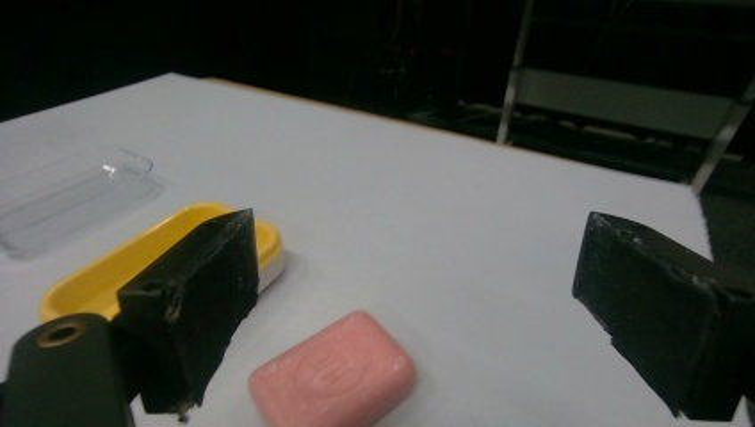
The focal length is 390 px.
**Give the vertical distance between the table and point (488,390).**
0.0 inches

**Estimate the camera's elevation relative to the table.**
8.3 inches

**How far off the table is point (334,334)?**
1.2 inches

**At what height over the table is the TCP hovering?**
5.5 inches

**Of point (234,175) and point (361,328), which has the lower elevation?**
point (234,175)

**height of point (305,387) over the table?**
1.2 inches

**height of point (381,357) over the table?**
1.2 inches

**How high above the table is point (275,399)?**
1.2 inches

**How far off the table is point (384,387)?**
1.1 inches

